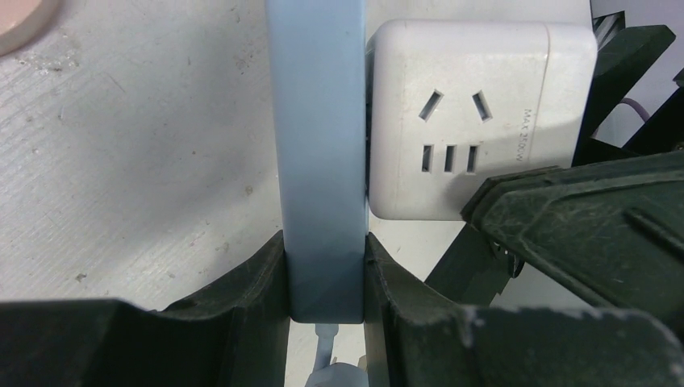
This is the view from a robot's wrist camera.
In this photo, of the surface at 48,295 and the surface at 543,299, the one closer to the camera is the surface at 48,295.
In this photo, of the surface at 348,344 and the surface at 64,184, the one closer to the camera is the surface at 64,184.
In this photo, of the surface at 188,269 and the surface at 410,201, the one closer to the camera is the surface at 410,201.
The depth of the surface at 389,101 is 3.7 inches.
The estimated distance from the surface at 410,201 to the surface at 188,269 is 5.9 inches.
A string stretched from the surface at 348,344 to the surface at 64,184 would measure 9.0 inches.
